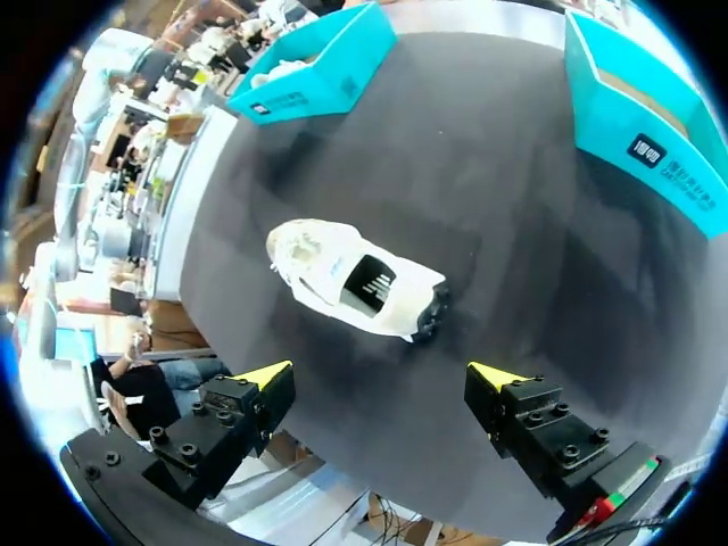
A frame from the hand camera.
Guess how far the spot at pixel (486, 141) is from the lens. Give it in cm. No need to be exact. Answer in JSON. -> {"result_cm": 28}
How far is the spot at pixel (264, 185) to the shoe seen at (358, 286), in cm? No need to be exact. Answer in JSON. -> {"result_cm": 38}
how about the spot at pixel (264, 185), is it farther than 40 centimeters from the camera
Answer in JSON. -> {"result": true}
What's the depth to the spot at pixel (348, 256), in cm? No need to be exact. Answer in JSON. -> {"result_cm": 25}
